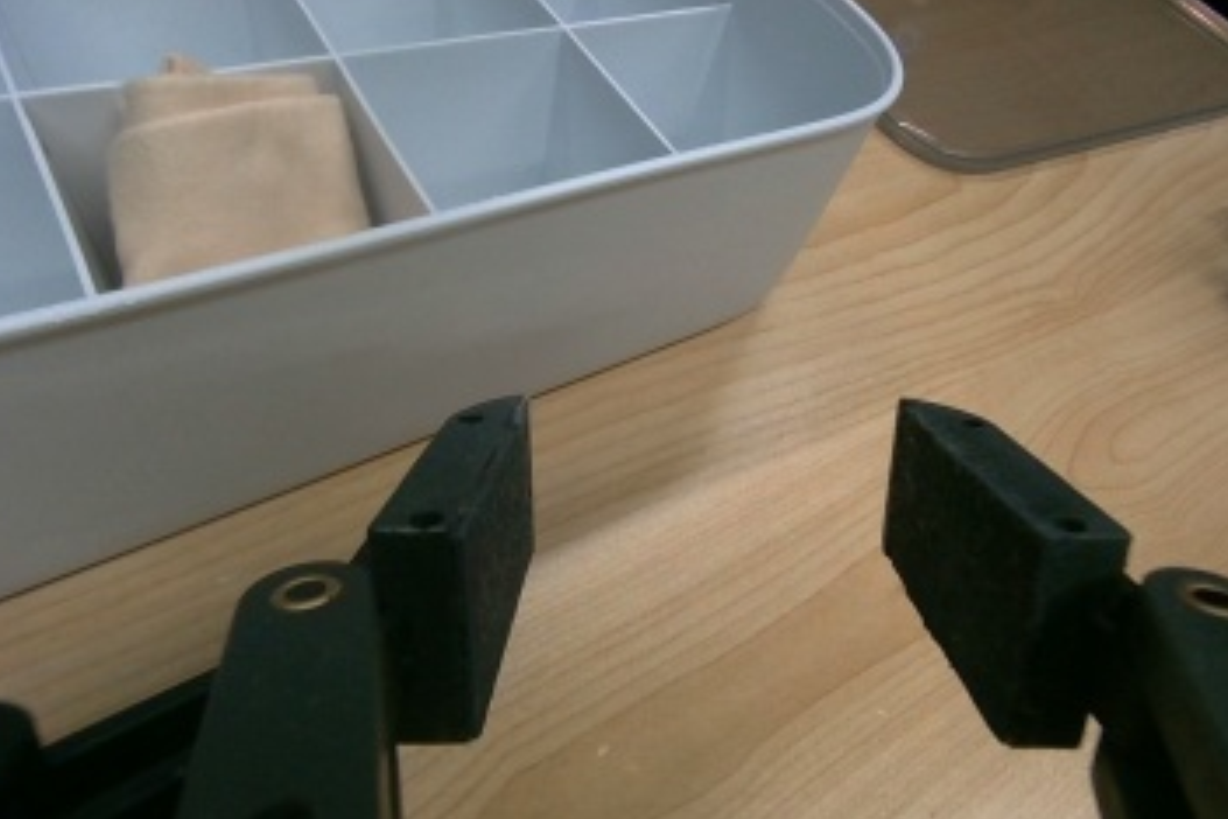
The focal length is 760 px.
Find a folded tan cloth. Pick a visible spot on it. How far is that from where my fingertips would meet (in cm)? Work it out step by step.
Where the fingertips would meet: pixel (705, 464), depth ≈ 11.4 cm
Folded tan cloth: pixel (232, 159), depth ≈ 15.1 cm
Forward = object depth - fingertip depth = 15.1 - 11.4 = 3.7 cm
Right of the fingertips ≈ -9.1 cm
Down from the fingertips ≈ -5.9 cm
Straight-line distance = √(forward² + right² + down²) = √(3.7² + (-9.1)² + (-5.9)²) = 11.5 cm
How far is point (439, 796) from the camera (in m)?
0.147
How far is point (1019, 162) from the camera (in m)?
0.322
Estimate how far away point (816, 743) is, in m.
0.169
